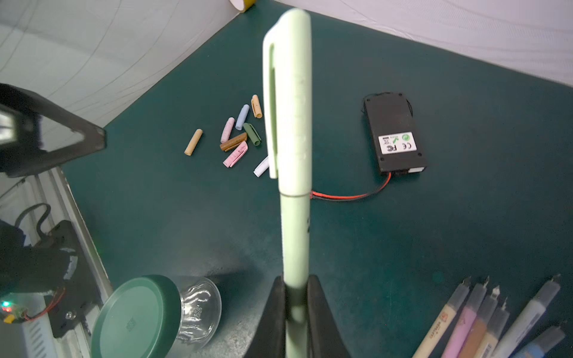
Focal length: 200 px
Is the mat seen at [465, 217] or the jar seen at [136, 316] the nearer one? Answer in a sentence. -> Comparing the mat seen at [465, 217] and the jar seen at [136, 316], the smaller distance from the camera belongs to the jar.
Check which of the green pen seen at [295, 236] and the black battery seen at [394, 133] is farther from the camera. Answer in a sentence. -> Comparing the black battery seen at [394, 133] and the green pen seen at [295, 236], the more distant object is the black battery.
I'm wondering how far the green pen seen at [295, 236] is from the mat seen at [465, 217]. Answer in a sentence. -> A string stretched from the mat seen at [465, 217] to the green pen seen at [295, 236] would measure 307 mm.
